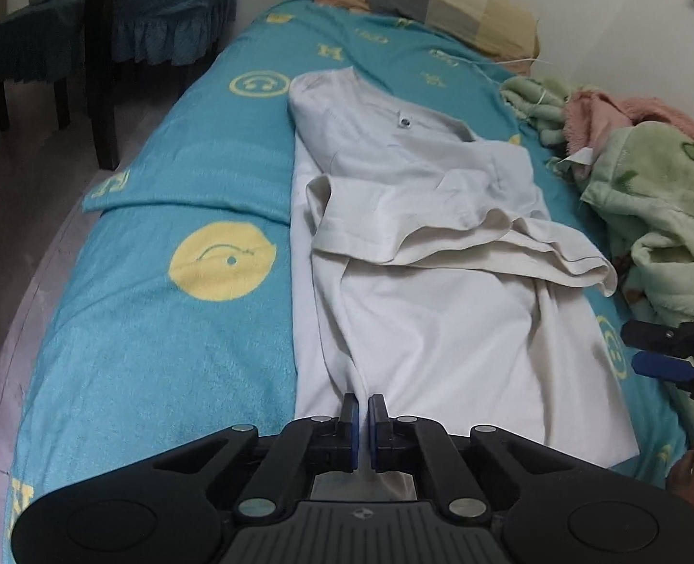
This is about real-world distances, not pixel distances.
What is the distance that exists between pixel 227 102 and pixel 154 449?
34.8 centimetres

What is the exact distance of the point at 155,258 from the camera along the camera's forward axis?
0.215 metres

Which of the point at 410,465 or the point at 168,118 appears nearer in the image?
the point at 410,465

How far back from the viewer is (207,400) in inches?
6.77

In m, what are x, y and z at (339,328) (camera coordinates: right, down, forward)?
(-0.004, 0.024, 0.187)

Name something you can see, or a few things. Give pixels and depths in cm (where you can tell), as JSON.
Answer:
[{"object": "fluffy green blanket", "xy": [673, 221]}, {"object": "white T-shirt", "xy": [433, 318], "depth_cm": 20.5}, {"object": "checked pillow", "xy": [447, 10]}, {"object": "teal bedspread", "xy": [166, 318], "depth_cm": 19.1}]

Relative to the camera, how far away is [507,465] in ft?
0.223

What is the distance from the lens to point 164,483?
6.0cm

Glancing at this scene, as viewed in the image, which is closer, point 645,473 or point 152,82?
point 645,473

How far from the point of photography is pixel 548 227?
0.813ft

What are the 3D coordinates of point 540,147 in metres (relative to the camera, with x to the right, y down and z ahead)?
(0.396, -0.292, 0.637)

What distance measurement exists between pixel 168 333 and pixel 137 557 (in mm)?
164

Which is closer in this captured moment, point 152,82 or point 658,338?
point 658,338

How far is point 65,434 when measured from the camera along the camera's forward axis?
138 mm

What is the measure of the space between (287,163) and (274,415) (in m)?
0.212

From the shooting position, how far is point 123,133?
0.852 metres

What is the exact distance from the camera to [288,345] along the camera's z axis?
0.661ft

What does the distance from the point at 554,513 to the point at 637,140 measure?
2.038ft
